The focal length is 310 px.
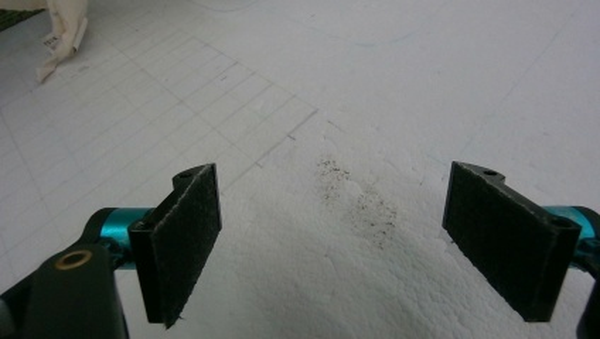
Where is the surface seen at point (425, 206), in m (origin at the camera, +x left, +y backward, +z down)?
(-0.055, -0.134, 0.017)

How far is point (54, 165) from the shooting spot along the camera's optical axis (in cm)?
18.4

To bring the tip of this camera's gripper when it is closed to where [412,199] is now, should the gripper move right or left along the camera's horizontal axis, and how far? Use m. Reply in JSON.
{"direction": "right", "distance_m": 0.041}

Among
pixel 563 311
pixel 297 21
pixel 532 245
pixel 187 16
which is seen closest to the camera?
pixel 532 245

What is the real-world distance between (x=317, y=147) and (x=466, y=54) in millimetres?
111

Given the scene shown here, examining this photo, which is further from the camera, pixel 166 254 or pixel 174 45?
pixel 174 45

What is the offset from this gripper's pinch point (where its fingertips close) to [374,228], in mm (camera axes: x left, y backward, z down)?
(-23, -20, 19)

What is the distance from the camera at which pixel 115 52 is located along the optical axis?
9.81 inches

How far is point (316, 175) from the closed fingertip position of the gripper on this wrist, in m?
0.039

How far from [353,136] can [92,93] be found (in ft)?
0.628

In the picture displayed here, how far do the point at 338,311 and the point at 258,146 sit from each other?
93 mm

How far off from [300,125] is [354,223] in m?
0.066

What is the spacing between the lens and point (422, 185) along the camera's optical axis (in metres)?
0.140

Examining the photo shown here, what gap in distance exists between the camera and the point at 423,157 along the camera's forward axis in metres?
0.148

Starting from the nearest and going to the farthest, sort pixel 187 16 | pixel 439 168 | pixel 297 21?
pixel 439 168 → pixel 297 21 → pixel 187 16

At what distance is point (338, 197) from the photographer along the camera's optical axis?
0.143m

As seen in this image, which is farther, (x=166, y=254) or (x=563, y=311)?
(x=563, y=311)

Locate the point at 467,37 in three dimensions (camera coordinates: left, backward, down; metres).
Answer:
(-0.107, -0.194, -0.084)

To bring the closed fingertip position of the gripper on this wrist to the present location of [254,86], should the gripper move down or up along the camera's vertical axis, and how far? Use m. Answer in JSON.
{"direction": "up", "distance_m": 0.059}

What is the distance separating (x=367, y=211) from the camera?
0.449ft

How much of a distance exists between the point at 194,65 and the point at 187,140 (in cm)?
7.2

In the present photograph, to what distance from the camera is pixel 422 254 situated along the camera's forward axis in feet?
0.401

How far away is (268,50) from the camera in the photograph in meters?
0.218

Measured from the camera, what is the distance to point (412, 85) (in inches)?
6.98

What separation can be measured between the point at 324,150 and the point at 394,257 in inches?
2.49

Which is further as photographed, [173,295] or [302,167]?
[302,167]

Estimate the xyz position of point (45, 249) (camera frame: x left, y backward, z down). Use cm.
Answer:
(12.6, -15.1, 4.0)
